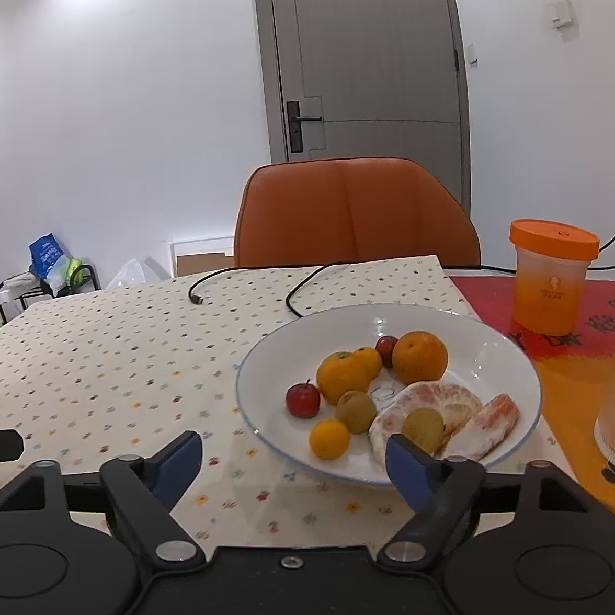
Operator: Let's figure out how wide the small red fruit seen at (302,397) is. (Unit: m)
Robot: 0.024 metres.
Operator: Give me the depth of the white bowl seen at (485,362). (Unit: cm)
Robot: 27.3 centimetres.
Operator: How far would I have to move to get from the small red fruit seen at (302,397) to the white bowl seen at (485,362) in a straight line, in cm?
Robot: 14.3 centimetres.
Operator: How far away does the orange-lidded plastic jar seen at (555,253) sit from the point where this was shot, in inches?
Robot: 11.9 inches.
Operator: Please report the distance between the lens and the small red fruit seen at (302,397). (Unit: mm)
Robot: 261 millimetres.
